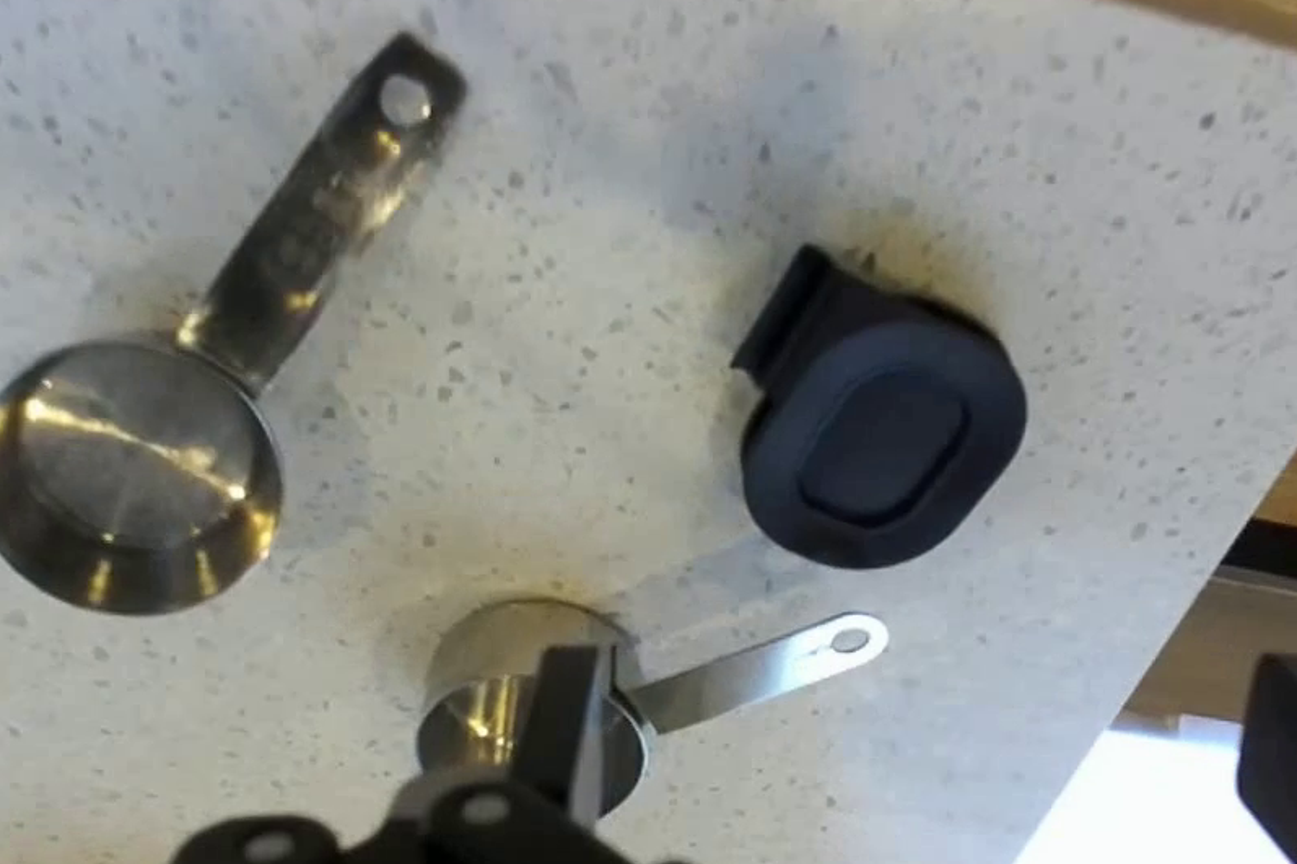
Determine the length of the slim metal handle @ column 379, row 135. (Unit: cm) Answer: 7 cm
